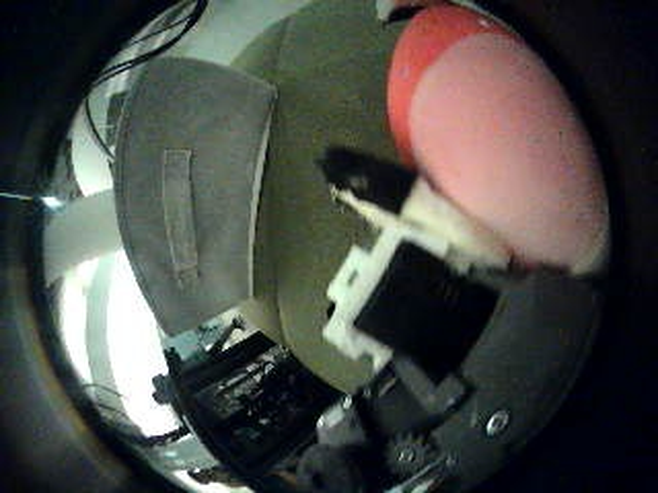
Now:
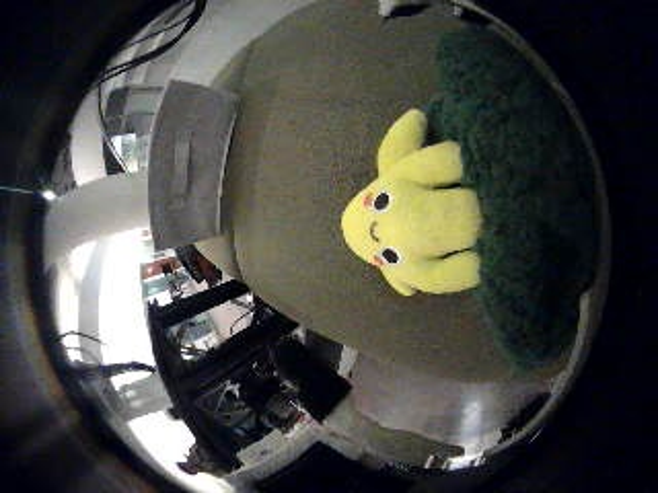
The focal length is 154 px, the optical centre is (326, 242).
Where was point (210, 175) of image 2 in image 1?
[236, 224]
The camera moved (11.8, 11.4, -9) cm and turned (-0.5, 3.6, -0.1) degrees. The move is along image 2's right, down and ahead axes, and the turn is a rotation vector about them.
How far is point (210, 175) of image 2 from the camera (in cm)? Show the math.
Match in image 1: (236, 224)
Lens distortion: too large to triangulate
Depth ≈ 25.6 cm
